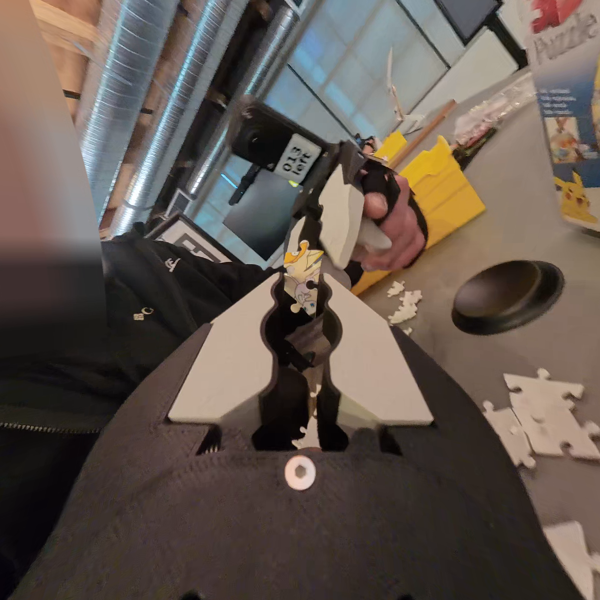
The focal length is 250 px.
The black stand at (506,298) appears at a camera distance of 22.0 cm.
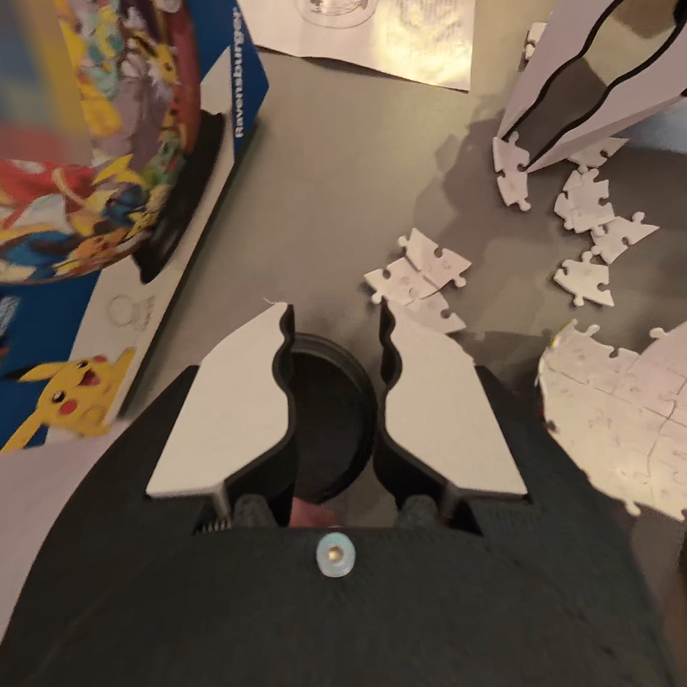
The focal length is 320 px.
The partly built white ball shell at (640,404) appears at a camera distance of 19.3 cm.
